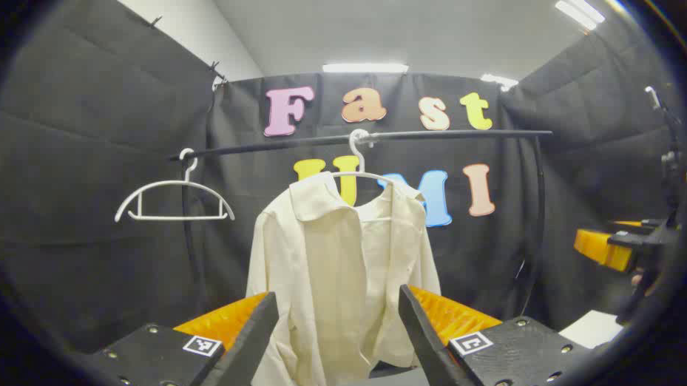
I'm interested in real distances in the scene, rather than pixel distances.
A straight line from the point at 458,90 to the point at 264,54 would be 9ft long.
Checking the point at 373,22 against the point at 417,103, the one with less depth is the point at 417,103.
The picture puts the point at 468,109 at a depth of 3ft.
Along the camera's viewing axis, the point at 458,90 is 3ft out.
